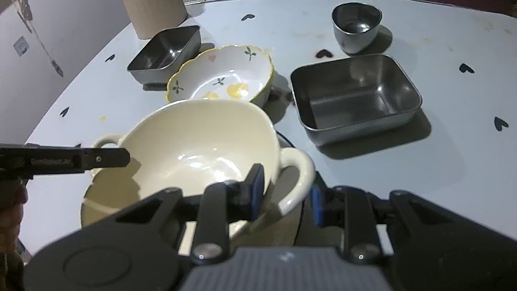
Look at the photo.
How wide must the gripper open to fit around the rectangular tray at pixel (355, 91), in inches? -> 6.2 in
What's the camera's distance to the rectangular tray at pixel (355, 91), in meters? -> 0.384 m
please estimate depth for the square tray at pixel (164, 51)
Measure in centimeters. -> 52.2 cm
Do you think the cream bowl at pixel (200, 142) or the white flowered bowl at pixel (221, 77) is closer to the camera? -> The cream bowl
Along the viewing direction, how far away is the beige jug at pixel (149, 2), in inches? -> 21.1 in
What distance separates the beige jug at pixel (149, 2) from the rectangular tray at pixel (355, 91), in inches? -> 20.2 in
